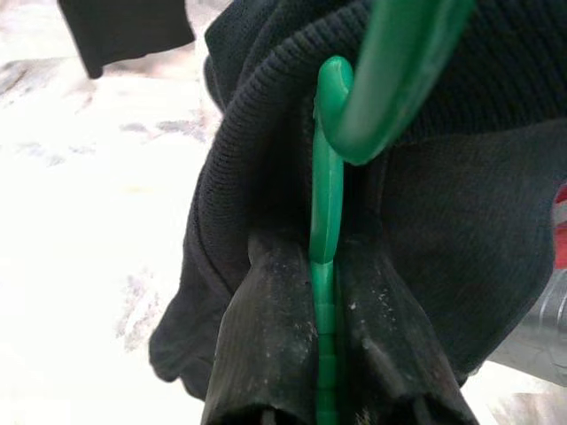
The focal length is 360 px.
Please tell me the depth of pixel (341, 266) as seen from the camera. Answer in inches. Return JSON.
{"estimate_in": 2.7}
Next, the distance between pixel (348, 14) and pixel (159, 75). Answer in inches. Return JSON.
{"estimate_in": 43.6}
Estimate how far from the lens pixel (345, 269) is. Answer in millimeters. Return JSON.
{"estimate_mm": 67}
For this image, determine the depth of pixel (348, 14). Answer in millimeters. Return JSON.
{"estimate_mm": 62}
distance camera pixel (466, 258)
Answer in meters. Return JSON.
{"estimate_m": 0.102}
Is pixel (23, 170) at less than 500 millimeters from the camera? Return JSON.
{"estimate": false}
